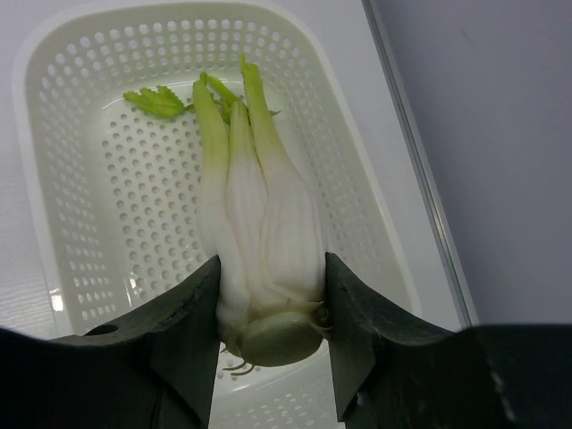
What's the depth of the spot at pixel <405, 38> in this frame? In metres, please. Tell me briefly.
Somewhere near 0.456 metres.

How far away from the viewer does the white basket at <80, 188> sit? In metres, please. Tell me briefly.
It's about 0.277 metres away.

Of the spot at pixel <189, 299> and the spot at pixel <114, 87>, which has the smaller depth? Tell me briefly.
The spot at pixel <189, 299> is nearer.

